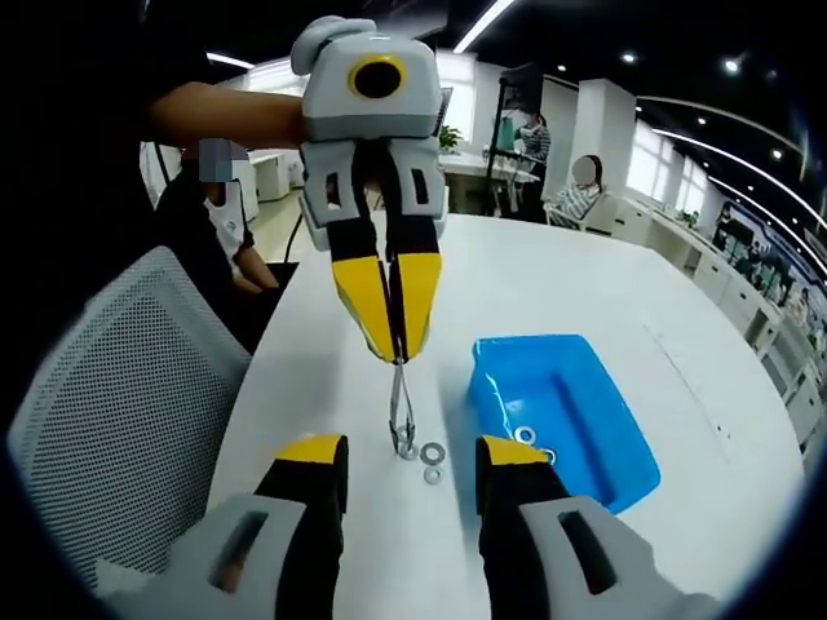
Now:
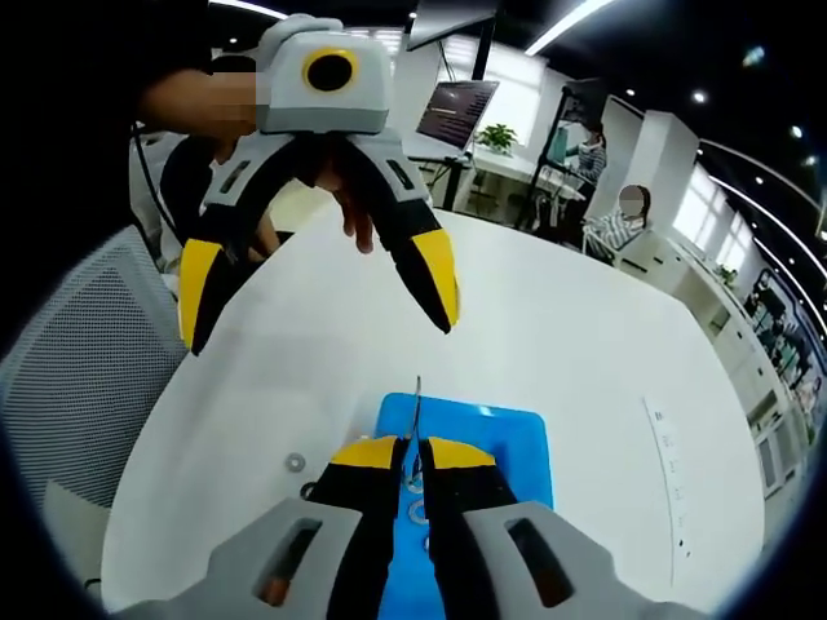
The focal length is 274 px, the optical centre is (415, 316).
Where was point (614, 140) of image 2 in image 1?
[553, 117]
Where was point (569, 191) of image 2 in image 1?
[523, 175]
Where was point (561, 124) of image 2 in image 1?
[504, 114]
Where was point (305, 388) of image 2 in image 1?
[381, 371]
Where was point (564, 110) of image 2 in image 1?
[504, 100]
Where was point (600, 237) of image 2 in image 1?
[561, 210]
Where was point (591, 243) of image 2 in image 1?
[554, 219]
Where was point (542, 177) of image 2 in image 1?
[495, 168]
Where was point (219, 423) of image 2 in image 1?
[306, 426]
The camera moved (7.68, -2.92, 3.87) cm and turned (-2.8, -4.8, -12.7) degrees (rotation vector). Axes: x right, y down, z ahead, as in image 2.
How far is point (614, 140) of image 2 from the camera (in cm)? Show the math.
In image 1: (553, 117)
Lens distortion: too large to triangulate
Depth ≈ 258.2 cm
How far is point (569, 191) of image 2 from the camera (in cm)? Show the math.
In image 1: (523, 175)
Lens distortion: too large to triangulate
Depth ≈ 168.8 cm
